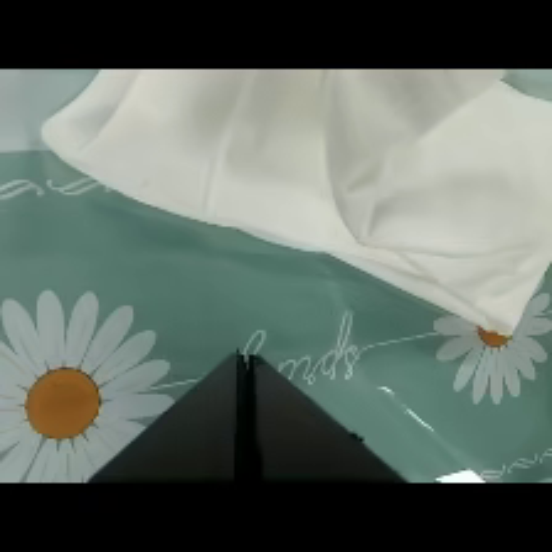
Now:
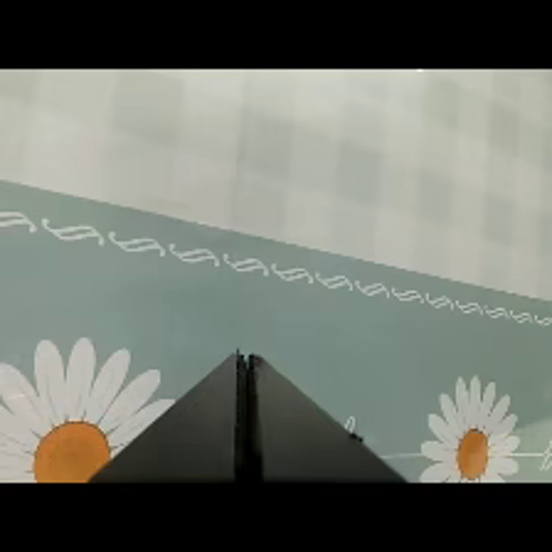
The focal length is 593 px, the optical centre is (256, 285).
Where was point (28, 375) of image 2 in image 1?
[0, 337]
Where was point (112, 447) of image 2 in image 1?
[99, 386]
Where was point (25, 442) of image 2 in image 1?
[14, 395]
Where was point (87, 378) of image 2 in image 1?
[59, 328]
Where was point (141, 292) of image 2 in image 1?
[95, 235]
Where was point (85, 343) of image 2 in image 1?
[49, 296]
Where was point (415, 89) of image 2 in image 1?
out of view
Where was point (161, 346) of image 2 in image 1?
[127, 283]
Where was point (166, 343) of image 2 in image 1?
[132, 280]
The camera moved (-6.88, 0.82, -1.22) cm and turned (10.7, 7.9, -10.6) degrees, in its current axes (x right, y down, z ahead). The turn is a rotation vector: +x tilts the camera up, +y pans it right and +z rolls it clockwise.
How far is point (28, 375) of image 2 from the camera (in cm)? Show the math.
In image 1: (0, 337)
Lens distortion: small
Without the rotation = (0, 337) rotated by (-10.7, -7.9, 10.6) degrees = (-130, 398)
Shift in x = -130 - 28 = -158 px
Pixels from centre = -130 - 256 = -386 px
Depth = (focal length * move right - pixels from centre * move ahead) / shift = (593 * (-6.88) - (-386) * (-1.22)) / (-158) = (-4079.84 - 470.92) / (-158) = -4550.76 / (-158) = 28.8 cm
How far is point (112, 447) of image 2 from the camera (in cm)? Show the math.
In image 1: (99, 386)
Lens distortion: small
Without the rotation = (99, 386) rotated by (-10.7, -7.9, 10.6) degrees = (-31, 471)
Shift in x = -31 - 112 = -143 px
Pixels from centre = -31 - 256 = -287 px
Depth = (focal length * move right - pixels from centre * move ahead) / shift = (593 * (-6.88) - (-287) * (-1.22)) / (-143) = (-4079.84 - 350.14) / (-143) = -4429.98 / (-143) = 31.0 cm
